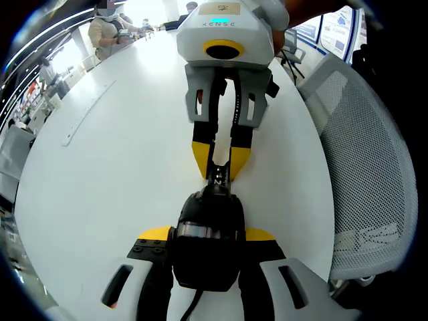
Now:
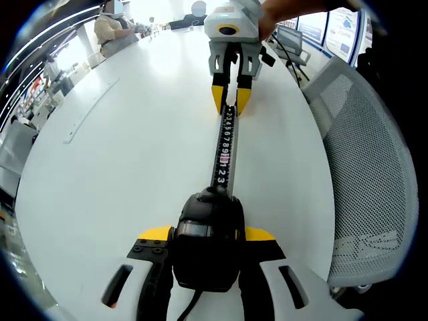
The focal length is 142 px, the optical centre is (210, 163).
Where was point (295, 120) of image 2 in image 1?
[292, 118]
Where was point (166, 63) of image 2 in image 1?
[161, 65]
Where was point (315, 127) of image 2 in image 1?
[311, 124]
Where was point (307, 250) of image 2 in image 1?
[307, 247]
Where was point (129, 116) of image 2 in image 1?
[125, 118]
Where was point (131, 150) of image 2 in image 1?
[128, 152]
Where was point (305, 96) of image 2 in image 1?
[301, 94]
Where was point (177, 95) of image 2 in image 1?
[173, 96]
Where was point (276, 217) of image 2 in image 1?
[275, 214]
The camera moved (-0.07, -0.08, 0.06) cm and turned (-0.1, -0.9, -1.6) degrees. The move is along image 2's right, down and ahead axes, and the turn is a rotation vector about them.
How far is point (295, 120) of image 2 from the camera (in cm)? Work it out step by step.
In image 1: (292, 118)
Lens distortion: too large to triangulate
Estimated depth ≈ 23.6 cm
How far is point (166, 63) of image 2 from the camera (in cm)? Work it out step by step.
In image 1: (161, 65)
Lens distortion: too large to triangulate
Estimated depth ≈ 37.9 cm
